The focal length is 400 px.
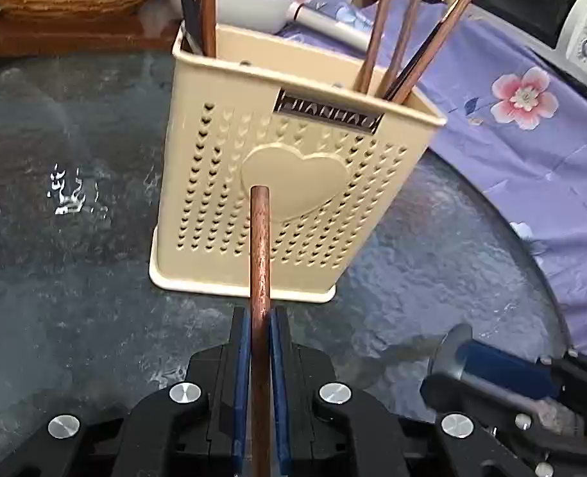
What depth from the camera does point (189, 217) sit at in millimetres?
213

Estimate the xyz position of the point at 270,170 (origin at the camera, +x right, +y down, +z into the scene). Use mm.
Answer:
(-11, -34, 194)

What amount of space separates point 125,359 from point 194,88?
153 millimetres

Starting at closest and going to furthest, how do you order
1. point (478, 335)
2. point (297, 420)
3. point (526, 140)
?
1. point (297, 420)
2. point (478, 335)
3. point (526, 140)

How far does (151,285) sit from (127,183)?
0.368 ft

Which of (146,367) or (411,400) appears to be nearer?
(146,367)

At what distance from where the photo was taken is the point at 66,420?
2.56 inches

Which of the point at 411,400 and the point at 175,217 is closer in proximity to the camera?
the point at 175,217

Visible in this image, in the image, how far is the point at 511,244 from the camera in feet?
1.52

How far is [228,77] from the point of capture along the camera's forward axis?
15.6 centimetres

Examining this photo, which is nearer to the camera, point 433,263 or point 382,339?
point 382,339

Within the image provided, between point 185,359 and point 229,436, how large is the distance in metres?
0.16

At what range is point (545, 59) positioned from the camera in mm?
742

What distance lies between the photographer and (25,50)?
488mm

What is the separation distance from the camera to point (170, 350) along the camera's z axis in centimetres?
21.9

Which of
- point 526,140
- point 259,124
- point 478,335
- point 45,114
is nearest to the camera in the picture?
point 259,124

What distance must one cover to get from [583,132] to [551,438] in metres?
0.77

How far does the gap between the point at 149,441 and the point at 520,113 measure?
0.90 metres

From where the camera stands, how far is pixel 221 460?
67 mm

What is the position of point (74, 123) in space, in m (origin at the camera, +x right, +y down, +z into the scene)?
(-0.225, -0.118, 0.350)

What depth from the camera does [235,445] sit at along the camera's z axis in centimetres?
7.0

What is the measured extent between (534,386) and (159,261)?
22.8 centimetres

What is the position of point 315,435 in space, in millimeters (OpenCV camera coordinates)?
(5, 40, 73)
